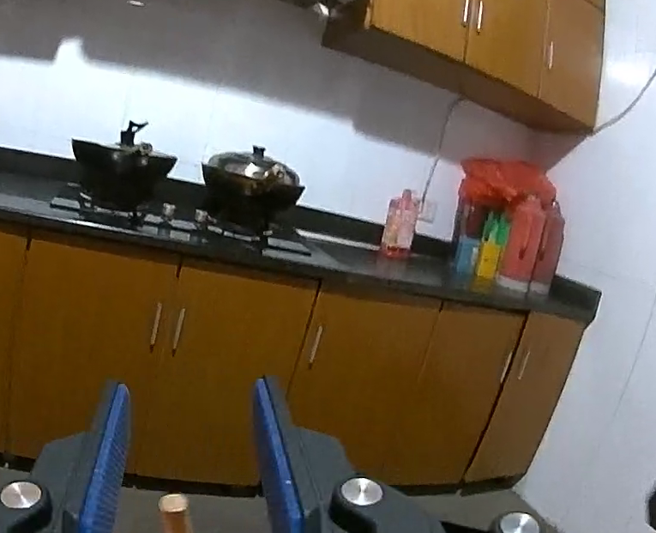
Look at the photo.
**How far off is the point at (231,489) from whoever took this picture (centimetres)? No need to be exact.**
154 cm.

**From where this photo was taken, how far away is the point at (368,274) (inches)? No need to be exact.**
59 in.

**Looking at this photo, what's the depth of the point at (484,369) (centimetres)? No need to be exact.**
174 cm.

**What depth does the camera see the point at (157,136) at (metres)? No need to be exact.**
1.71 m.

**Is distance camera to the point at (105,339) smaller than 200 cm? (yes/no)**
Yes.

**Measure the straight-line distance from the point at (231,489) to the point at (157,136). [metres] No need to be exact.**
1.20 m.

